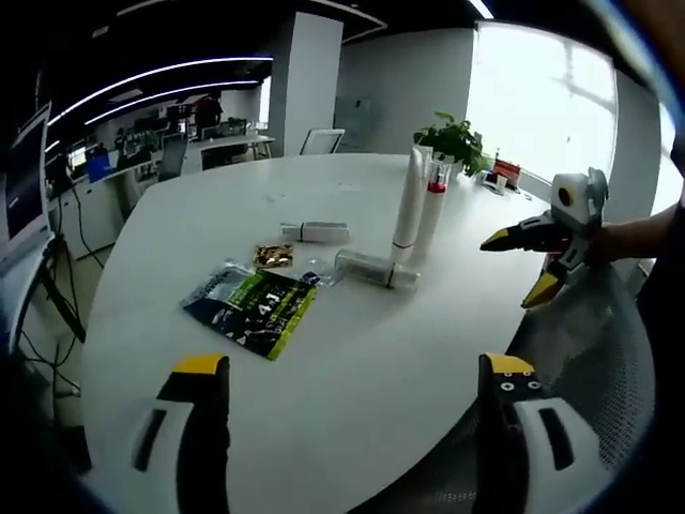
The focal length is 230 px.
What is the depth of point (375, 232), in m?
0.452
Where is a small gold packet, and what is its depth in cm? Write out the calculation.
Position in the image: (273, 255)
Edge pixels: (252, 258), (292, 255)
Span in pixels = sqrt((292 - 252)^2 + (258 - 255)^2) = 40 px
Actual span: about 6.6 cm
Distance from the camera = focal length * actual span / span in pixels = 230 * 6.6 / 40 = 38.0 cm
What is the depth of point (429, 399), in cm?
18.1
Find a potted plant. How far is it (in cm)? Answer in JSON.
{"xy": [455, 139], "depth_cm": 86.9}
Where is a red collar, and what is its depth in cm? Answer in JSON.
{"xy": [437, 187], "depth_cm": 32.4}
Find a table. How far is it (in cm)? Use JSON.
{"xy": [321, 364], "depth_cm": 21.1}
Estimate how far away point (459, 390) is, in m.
0.188
